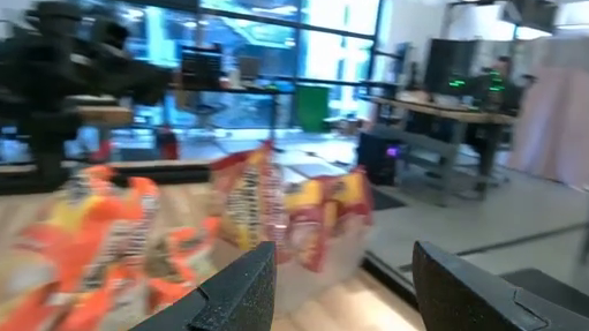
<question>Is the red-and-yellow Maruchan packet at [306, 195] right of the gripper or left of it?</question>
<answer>left</answer>
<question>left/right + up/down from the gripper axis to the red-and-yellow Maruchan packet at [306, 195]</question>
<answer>left 2.5 cm and down 8.2 cm</answer>
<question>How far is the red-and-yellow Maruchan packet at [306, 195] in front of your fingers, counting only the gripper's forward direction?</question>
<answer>28.5 cm</answer>
